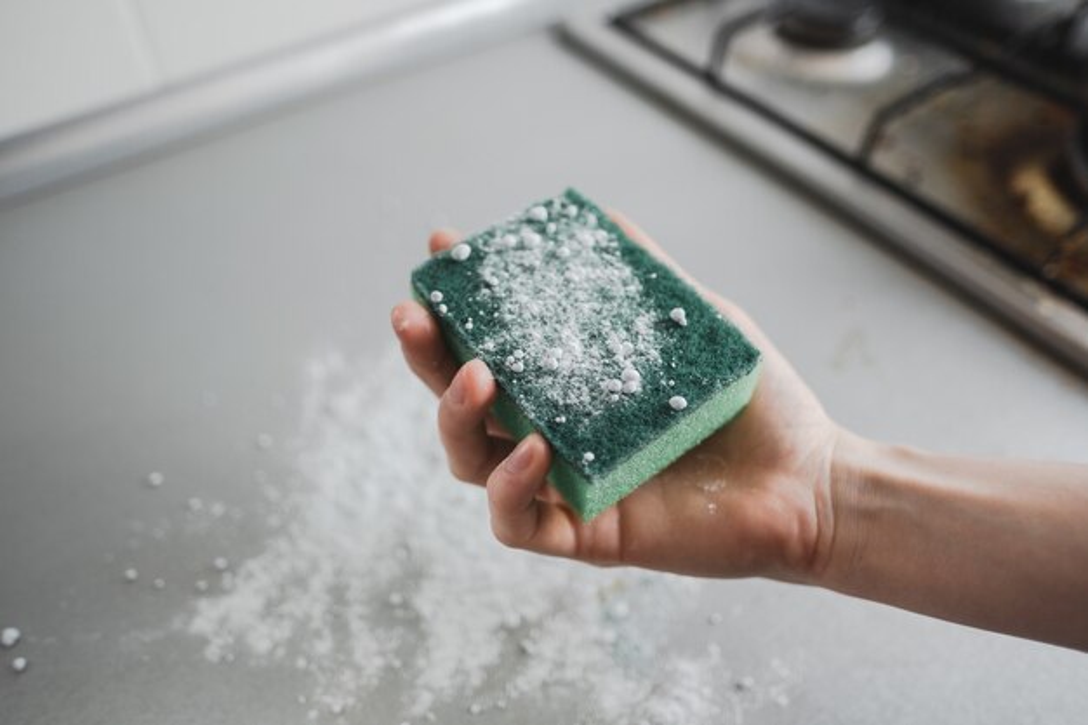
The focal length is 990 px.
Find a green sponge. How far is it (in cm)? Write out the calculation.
Location: (590, 346)
Edge pixels: (464, 242), (701, 440)
Size in pixels = √((701 − 464)² + (440 − 242)²) = 309 px
Physical size ≈ 8.8 cm
Depth = focal length × physical size ÷ size in pixels = 990 × 8.8 ÷ 309 = 28.2 cm
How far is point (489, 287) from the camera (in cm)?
29.3
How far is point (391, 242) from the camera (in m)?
0.387
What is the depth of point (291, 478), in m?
0.318
